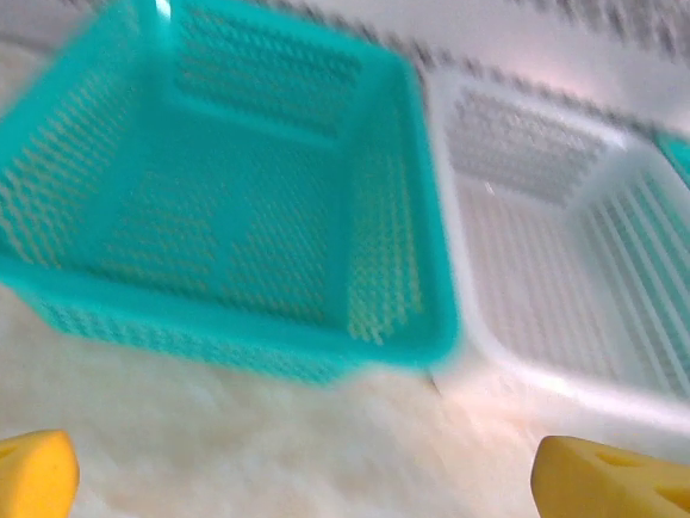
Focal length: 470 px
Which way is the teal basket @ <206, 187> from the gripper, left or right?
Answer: Looks like left.
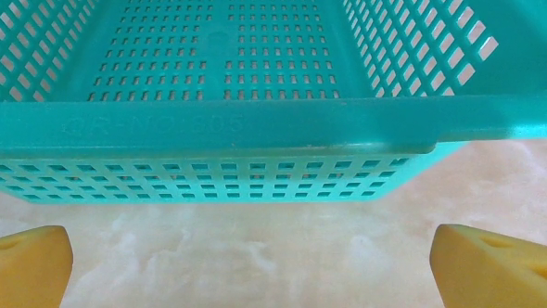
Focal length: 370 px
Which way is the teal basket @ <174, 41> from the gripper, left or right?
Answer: Looks like left.
